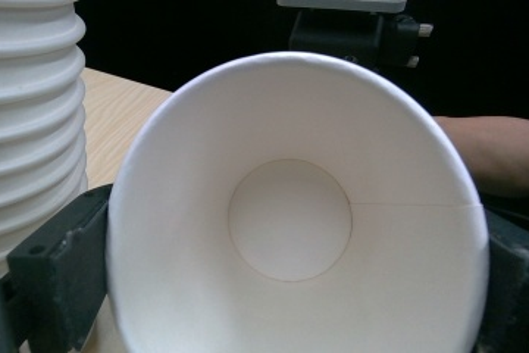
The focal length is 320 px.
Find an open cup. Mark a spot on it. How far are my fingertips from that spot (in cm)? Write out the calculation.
Where the fingertips would meet: pixel (260, 197), depth ≈ 11.4 cm
Open cup: pixel (290, 221), depth ≈ 10.3 cm
Ahead = object depth − fingertip depth = 10.3 − 11.4 = -1.1 cm
Right of the fingertips ≈ 0.9 cm
Down from the fingertips ≈ 0.7 cm
Straight-line distance = √(ahead² + right² + down²) = √((-1.1)² + 0.9² + 0.7²) = 1.6 cm
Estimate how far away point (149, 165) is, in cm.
7.6
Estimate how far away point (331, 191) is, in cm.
9.9
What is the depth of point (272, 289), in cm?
10.2
